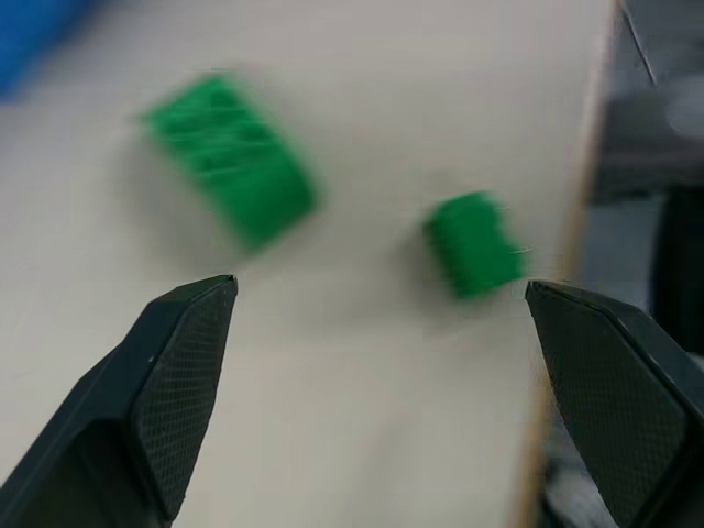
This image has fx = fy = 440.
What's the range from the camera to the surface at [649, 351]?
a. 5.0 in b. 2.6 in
b
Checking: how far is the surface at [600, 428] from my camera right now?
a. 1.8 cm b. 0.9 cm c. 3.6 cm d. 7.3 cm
d
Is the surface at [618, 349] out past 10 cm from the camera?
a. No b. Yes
a
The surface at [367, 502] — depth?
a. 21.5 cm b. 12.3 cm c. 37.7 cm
b
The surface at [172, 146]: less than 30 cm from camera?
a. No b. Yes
b
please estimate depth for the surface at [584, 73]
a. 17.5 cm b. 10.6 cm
a
